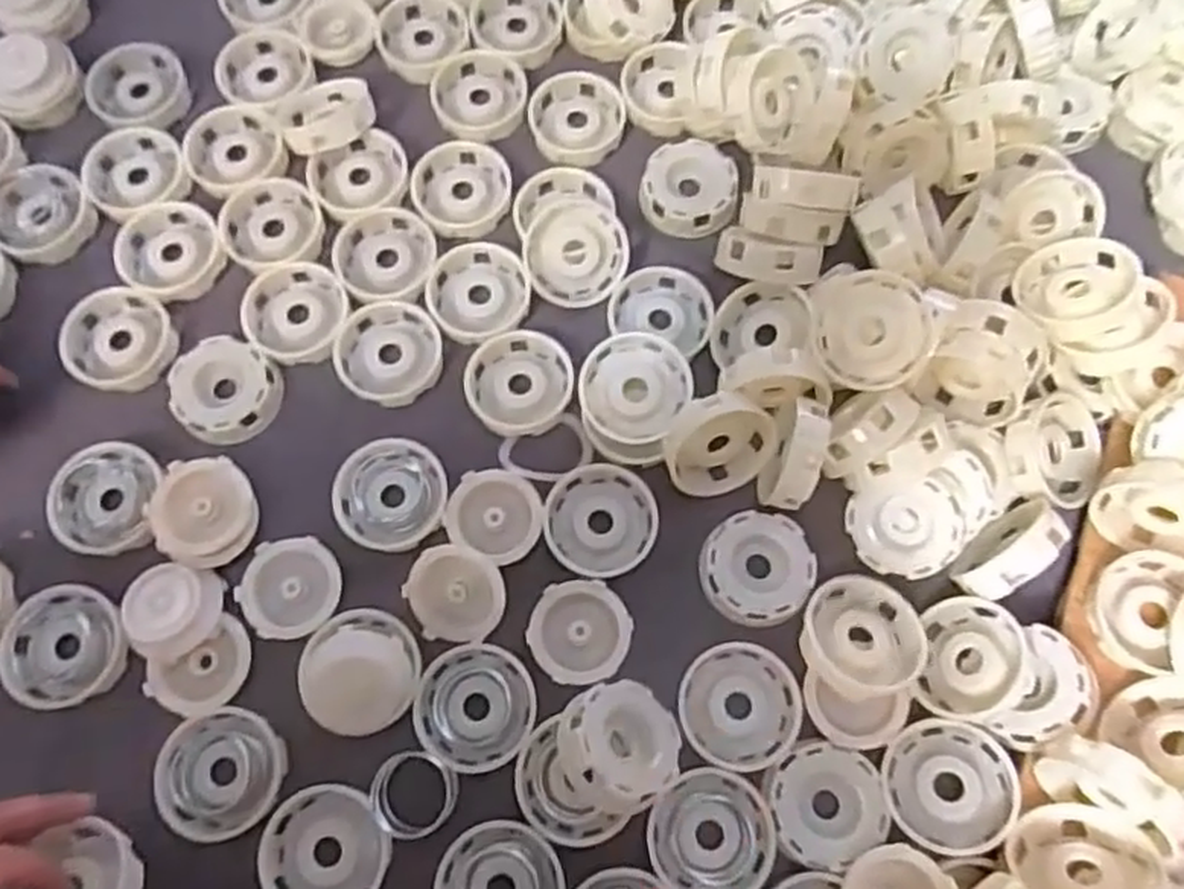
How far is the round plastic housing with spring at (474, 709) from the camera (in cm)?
44.3
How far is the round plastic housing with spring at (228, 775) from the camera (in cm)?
43.0
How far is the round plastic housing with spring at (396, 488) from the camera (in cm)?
48.0
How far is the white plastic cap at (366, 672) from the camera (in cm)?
43.6
